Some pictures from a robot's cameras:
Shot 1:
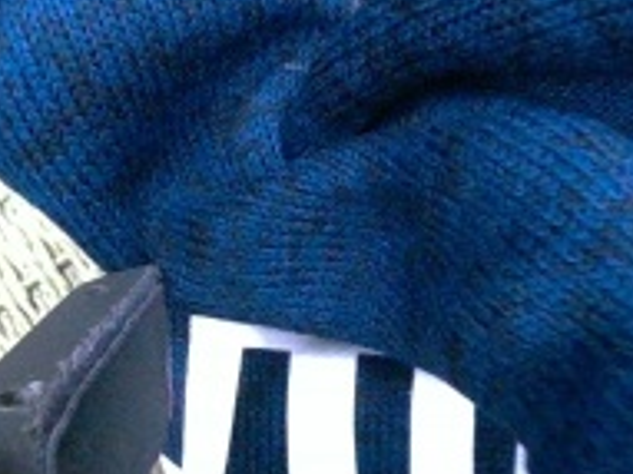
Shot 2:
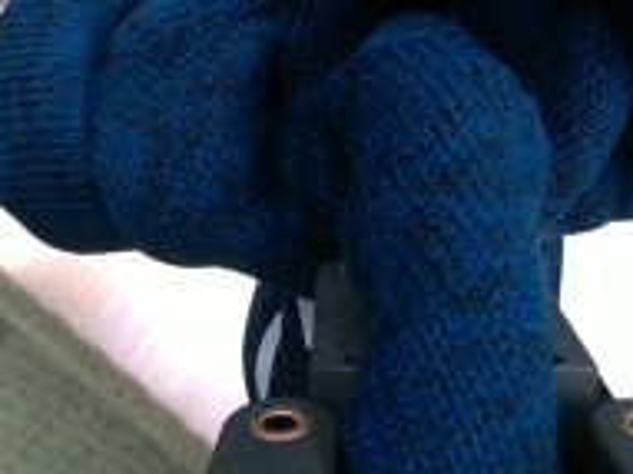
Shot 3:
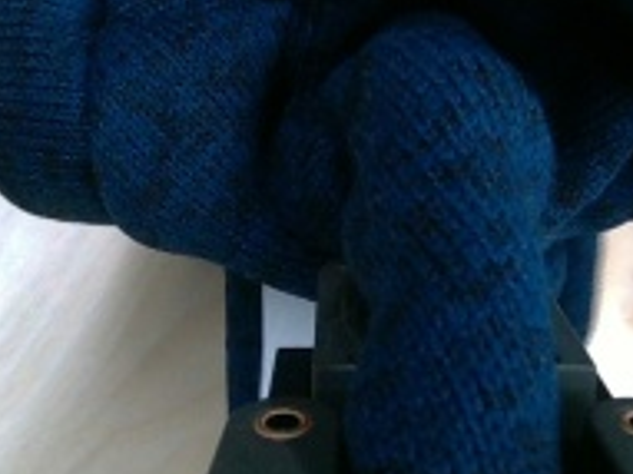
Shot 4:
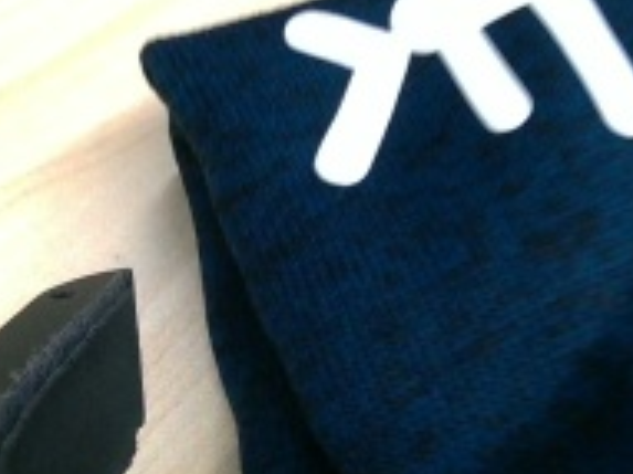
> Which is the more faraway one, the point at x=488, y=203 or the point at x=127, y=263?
Of the point at x=488, y=203 and the point at x=127, y=263, the one with the larger depth is the point at x=127, y=263.
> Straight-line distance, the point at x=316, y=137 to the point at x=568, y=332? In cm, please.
The point at x=568, y=332 lies at a distance from the point at x=316, y=137 of about 6 centimeters.
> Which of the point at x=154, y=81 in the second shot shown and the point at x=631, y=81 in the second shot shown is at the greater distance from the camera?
Of the point at x=154, y=81 in the second shot shown and the point at x=631, y=81 in the second shot shown, the one with the larger depth is the point at x=154, y=81 in the second shot shown.
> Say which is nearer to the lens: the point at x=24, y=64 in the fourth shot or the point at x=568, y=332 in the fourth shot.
Measured from the camera, the closer of the point at x=24, y=64 in the fourth shot and the point at x=568, y=332 in the fourth shot is the point at x=568, y=332 in the fourth shot.
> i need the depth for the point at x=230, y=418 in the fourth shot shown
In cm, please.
The point at x=230, y=418 in the fourth shot shown lies at roughly 14 centimeters from the camera.
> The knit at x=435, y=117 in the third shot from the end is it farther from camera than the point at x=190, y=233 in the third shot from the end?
no
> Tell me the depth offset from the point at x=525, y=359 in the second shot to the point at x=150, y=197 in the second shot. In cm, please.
The distance from the camera to the point at x=150, y=197 in the second shot minus the distance to the point at x=525, y=359 in the second shot comes out to 6 centimeters.
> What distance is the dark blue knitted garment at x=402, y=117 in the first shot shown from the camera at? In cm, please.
The estimated depth of the dark blue knitted garment at x=402, y=117 in the first shot shown from the camera is 8 centimeters.
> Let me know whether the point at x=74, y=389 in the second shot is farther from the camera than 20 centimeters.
yes
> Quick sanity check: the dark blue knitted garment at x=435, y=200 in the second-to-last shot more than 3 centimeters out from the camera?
yes
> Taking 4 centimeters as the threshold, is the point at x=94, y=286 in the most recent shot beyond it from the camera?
yes
